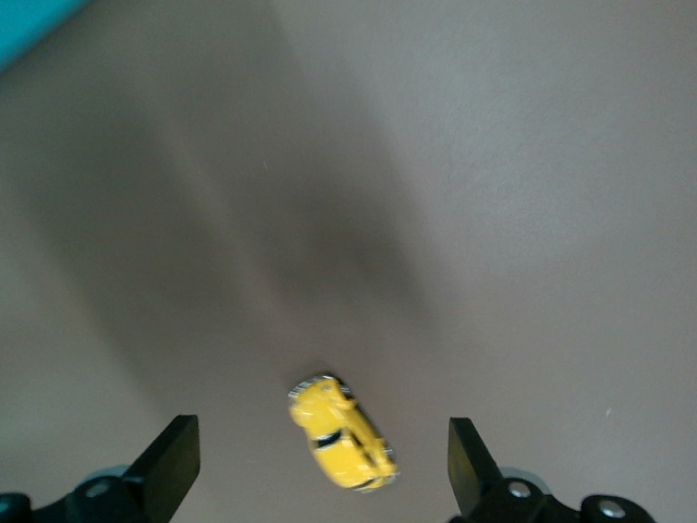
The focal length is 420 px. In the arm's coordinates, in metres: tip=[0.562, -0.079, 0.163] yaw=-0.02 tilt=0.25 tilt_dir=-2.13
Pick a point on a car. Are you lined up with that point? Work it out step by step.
Car: pixel (339, 434)
Going straight down, the gripper lands at: (367, 279)
Offset right in the image ≈ -0.020 m
Offset up in the image ≈ -0.114 m
Image right, in the arm's axes = (cos(yaw), sin(yaw)) = (cos(-0.02), sin(-0.02)) = (1.000, -0.020)
Image up, in the arm's axes = (-sin(yaw), cos(yaw)) = (0.020, 1.000)
Move = offset right · image right + offset up · image up = -0.020 · (1.000, -0.020) + (-0.114) · (0.020, 1.000) = (-0.022, -0.114) m
New position = tip + move = (0.562, -0.079) + (-0.022, -0.114) = (0.540, -0.193) m
Distance to move = √((-0.022)² + (-0.114)²) = 0.116 m
Lined up (within 0.02 m)? 0.116 ≥ 0.02, so no
